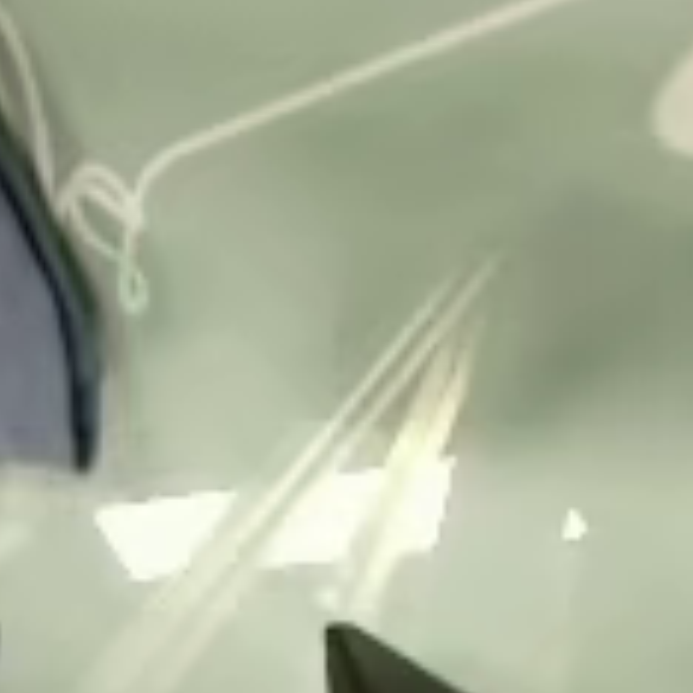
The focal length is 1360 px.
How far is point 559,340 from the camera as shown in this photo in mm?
175

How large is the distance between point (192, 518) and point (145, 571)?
2.1 cm

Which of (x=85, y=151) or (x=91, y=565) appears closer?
(x=85, y=151)

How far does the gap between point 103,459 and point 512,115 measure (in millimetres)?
100

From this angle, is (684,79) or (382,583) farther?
(382,583)

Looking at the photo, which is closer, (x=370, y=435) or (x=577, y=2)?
(x=577, y=2)

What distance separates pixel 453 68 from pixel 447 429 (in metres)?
0.05

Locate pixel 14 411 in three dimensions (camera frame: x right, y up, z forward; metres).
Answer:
(-0.057, -0.011, 0.230)

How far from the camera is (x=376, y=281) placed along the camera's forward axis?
181 millimetres

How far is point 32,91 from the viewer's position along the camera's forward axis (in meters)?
0.19

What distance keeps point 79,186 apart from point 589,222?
0.07 m

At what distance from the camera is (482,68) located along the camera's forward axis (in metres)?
0.16

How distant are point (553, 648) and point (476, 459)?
0.117ft

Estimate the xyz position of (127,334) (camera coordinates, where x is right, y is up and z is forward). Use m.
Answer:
(-0.034, 0.002, 0.207)

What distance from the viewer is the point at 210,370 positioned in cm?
20.4

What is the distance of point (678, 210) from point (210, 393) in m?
0.08

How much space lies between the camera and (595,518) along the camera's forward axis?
0.19 metres

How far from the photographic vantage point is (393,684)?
171 mm

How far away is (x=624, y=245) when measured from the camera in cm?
16.4

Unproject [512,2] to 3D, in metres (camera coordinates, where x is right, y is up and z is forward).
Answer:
(0.017, 0.037, 0.152)

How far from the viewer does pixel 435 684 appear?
171 millimetres
